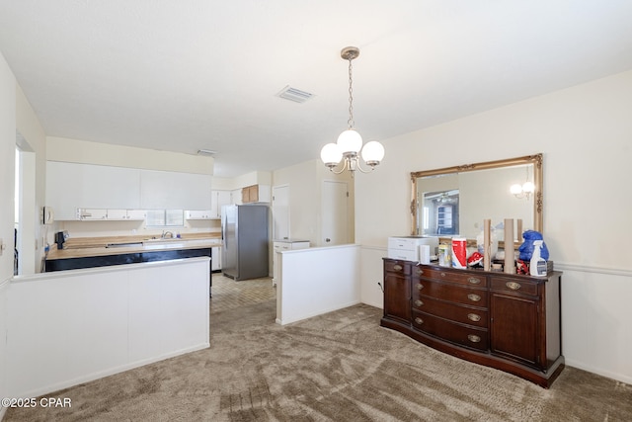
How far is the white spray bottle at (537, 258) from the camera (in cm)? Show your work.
Edges: (538, 240), (538, 276)
Physical size ≈ 30.5 cm
Size in pixels = 276 − 240 = 36 px
Focal length ≈ 290 px
Distance from the camera = focal length × physical size / size in pixels = 290 × 30.5 / 36 = 245.7 cm
